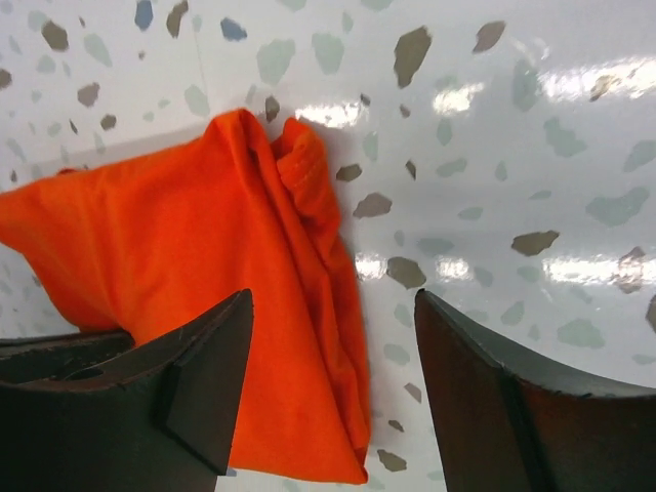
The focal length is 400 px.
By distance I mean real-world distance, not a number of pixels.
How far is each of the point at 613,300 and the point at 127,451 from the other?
0.194 metres

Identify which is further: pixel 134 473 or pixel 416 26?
pixel 416 26

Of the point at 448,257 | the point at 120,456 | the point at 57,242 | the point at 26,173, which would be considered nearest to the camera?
the point at 120,456

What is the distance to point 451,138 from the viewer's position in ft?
0.593

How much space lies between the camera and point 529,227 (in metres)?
0.181

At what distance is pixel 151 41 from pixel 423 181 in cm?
16.8

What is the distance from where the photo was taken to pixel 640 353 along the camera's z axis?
180mm

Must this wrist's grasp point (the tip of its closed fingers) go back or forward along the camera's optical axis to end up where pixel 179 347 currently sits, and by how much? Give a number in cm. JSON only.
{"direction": "back", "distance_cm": 5.9}

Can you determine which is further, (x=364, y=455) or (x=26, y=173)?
(x=26, y=173)

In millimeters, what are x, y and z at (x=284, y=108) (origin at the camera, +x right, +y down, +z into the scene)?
(-26, -73, 204)

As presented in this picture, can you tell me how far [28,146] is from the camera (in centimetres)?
27.8

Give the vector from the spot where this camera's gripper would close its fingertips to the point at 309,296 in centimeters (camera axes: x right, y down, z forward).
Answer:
(-1.3, 0.5, 5.8)

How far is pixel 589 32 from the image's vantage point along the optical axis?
0.152m

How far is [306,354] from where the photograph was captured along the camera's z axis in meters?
0.206

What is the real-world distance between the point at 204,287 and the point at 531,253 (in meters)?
0.167

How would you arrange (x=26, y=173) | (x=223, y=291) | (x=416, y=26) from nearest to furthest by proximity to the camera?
1. (x=416, y=26)
2. (x=223, y=291)
3. (x=26, y=173)

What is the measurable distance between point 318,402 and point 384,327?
53 millimetres

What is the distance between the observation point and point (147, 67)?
225mm

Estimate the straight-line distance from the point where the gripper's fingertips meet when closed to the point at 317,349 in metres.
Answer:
0.067

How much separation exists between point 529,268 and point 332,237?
9.5 cm

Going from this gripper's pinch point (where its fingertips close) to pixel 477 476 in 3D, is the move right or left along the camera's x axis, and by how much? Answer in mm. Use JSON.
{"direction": "right", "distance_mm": 31}

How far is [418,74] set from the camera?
0.582 feet

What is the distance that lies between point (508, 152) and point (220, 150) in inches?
5.25

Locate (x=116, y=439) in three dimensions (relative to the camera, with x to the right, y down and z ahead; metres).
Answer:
(-0.032, 0.027, 0.059)

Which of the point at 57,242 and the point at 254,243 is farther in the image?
the point at 57,242

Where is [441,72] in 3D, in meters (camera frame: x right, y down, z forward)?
(0.046, -0.078, 0.174)

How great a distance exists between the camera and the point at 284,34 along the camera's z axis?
0.193 m
